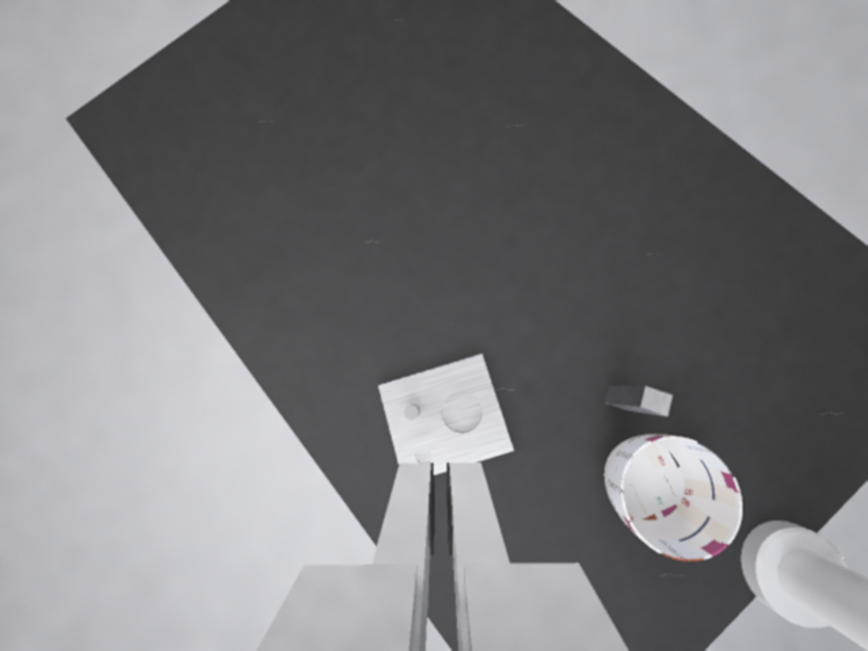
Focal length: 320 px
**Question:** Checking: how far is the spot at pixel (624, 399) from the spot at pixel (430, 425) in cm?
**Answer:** 21.1 cm.

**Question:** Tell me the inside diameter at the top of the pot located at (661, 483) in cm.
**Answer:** 10.4 cm.

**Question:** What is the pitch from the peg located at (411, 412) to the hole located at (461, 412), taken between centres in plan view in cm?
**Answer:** 5.6 cm.

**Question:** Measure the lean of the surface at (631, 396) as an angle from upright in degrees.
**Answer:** 0°.

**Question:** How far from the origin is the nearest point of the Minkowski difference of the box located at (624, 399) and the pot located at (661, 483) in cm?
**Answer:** 2.1 cm.

